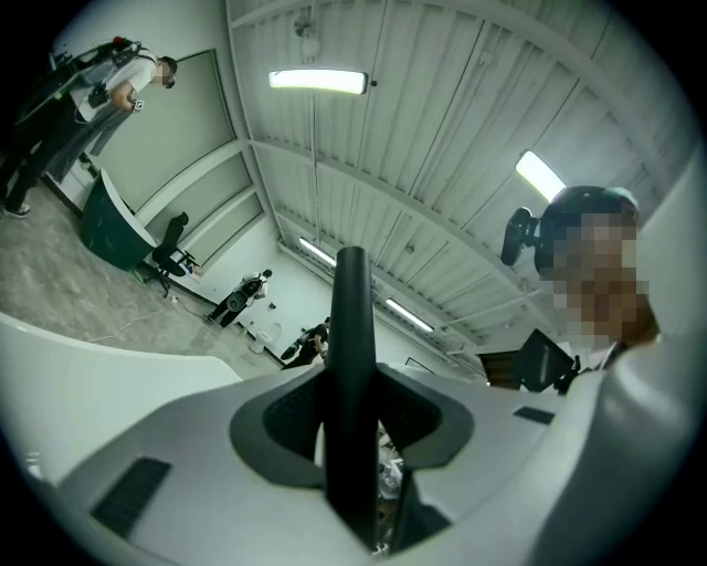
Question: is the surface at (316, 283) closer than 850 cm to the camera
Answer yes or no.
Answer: yes

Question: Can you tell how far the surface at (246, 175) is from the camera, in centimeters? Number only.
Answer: 265.6

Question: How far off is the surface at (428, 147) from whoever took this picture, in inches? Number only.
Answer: 47.4

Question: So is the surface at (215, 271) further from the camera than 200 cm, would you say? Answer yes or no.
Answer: yes

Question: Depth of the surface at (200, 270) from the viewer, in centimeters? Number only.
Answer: 289.1

